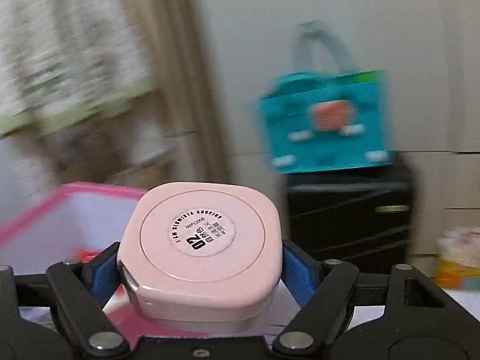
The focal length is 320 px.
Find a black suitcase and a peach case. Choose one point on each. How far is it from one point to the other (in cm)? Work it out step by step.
Black suitcase: pixel (351, 215), depth ≈ 70.9 cm
Peach case: pixel (200, 249), depth ≈ 11.4 cm
Offset across the image ≈ 37.0 cm
Depth offset = 70.9 - 11.4 = 59.5 cm
Total distance = sqrt(offset across the image^2 + depth offset^2) = sqrt(37.0^2 + 59.5^2) = 70.1 cm
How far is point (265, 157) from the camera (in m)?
1.005
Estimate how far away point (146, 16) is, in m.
1.066
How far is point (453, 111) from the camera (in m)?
0.669
